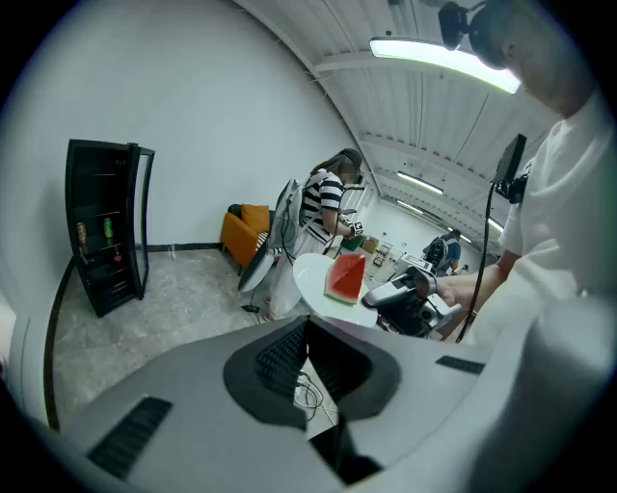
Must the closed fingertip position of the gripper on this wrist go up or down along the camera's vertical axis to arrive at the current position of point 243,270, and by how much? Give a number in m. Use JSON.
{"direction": "down", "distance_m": 0.209}

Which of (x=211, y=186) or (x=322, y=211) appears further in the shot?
(x=211, y=186)

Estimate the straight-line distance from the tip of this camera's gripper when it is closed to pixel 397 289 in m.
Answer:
0.177

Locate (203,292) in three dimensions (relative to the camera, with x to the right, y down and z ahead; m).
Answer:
(-0.937, 0.404, 1.099)

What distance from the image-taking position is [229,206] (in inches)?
62.78

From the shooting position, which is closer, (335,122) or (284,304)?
(284,304)

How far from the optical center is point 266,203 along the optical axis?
196.1 cm

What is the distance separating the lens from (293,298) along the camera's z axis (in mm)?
1066

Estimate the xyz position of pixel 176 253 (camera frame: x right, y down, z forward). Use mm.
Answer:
(-1486, 77, 1302)

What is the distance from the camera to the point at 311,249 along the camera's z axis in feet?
2.928

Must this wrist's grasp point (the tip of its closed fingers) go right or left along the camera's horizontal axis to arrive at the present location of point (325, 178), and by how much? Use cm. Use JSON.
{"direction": "right", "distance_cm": 8.0}

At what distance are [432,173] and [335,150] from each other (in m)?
2.119

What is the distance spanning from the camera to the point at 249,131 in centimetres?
128.6

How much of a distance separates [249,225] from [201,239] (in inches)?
24.66

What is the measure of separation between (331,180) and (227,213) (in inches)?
54.81

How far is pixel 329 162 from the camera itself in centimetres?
84.1

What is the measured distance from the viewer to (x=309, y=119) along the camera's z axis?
1687 mm

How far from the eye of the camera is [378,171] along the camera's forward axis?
11.633 feet

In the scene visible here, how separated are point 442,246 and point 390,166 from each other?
2.488 metres

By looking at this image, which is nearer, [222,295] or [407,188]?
[222,295]

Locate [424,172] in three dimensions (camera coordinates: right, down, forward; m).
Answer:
(2.492, -1.611, 2.477)

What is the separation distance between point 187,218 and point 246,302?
110.6 cm

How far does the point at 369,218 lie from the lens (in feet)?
15.022

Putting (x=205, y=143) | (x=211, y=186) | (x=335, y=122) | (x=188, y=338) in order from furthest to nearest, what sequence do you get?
(x=335, y=122) → (x=211, y=186) → (x=205, y=143) → (x=188, y=338)

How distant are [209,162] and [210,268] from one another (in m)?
1.115

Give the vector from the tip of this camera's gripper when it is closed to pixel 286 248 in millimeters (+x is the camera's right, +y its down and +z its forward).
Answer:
(-146, -41, 763)

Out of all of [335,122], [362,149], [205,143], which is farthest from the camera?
[362,149]
